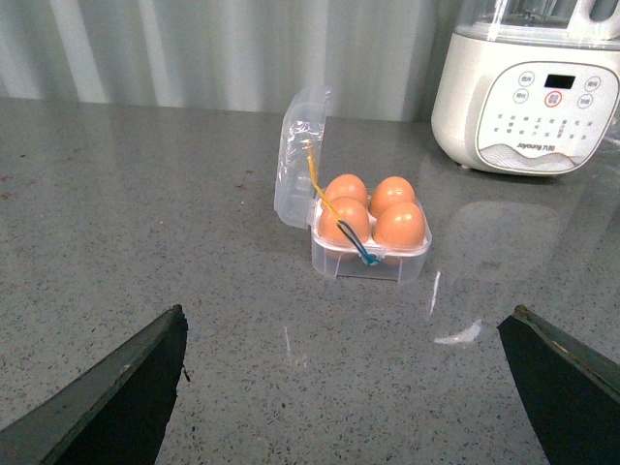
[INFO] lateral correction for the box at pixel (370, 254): right
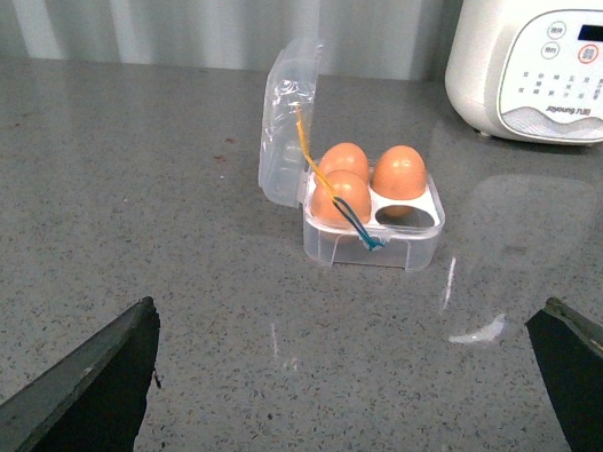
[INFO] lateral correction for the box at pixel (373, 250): right
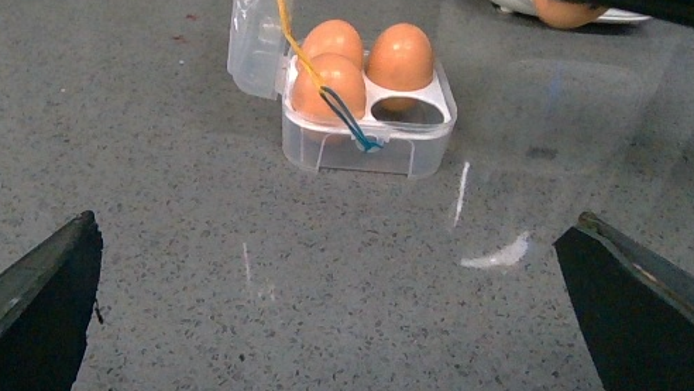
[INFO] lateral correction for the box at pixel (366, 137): right
